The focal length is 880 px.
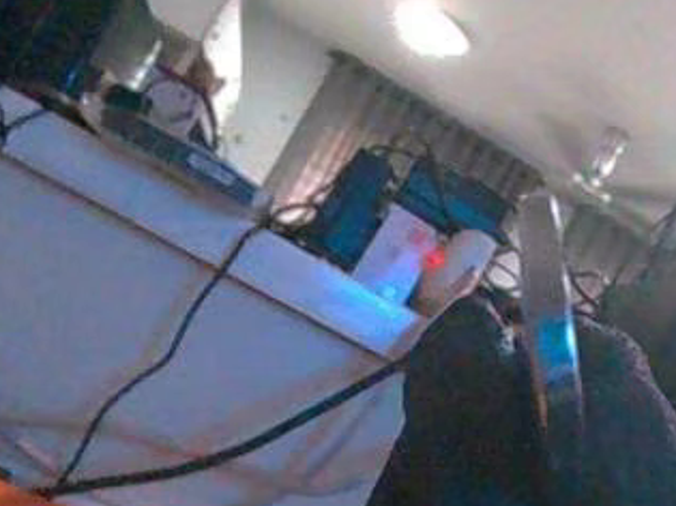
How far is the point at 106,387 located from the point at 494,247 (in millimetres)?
259

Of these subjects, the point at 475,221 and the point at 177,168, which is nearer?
the point at 177,168

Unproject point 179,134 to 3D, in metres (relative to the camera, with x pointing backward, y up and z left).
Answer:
(-0.496, 0.065, 0.086)

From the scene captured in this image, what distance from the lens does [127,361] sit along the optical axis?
0.531 metres

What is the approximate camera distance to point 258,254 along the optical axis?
52.8 cm

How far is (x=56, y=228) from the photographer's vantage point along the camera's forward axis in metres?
0.529

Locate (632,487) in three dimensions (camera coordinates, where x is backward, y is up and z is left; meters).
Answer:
(-0.063, -0.018, -0.022)

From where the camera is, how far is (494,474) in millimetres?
67

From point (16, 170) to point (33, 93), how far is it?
0.045 meters

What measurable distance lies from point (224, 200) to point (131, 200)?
0.057 metres

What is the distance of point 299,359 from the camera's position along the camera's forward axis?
0.541 meters

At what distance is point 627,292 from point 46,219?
0.508 metres

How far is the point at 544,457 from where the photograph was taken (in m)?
0.069

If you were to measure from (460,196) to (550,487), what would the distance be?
549 mm

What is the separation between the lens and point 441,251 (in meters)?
0.590

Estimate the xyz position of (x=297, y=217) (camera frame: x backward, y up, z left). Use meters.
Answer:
(-0.617, 0.024, 0.027)

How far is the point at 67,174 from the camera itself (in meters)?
0.521

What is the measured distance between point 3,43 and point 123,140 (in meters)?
0.141

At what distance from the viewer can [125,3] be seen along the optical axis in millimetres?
589
